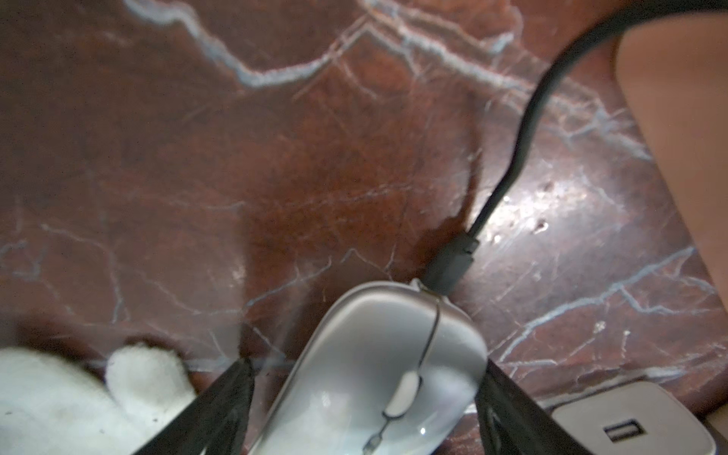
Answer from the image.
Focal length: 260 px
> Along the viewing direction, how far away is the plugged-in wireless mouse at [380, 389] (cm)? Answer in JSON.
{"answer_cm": 7}
